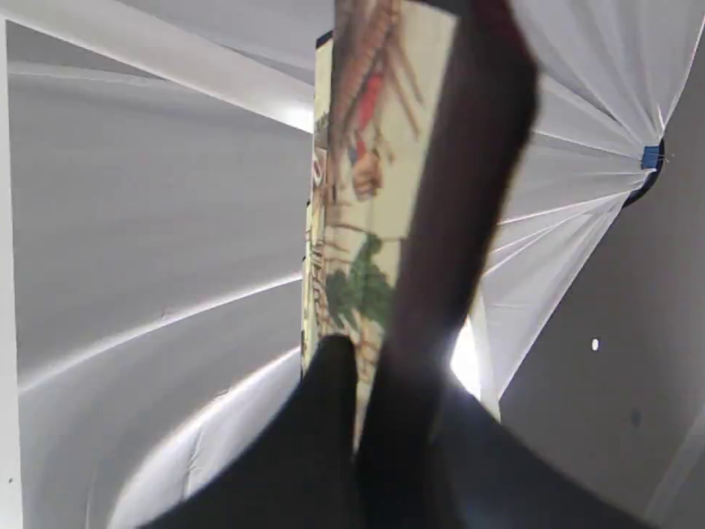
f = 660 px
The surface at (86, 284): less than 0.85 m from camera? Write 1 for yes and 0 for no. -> 0
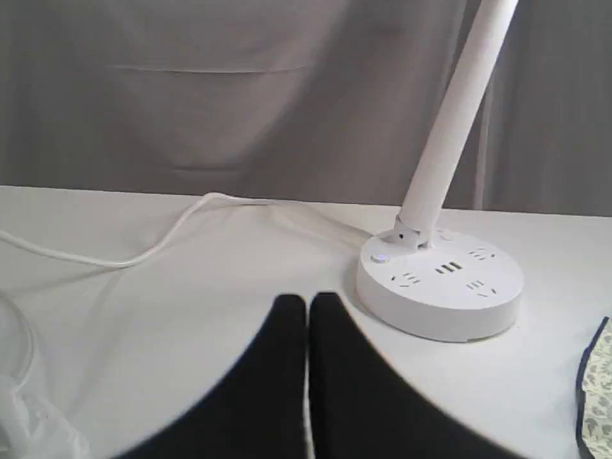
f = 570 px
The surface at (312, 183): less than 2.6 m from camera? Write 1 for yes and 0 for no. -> 1
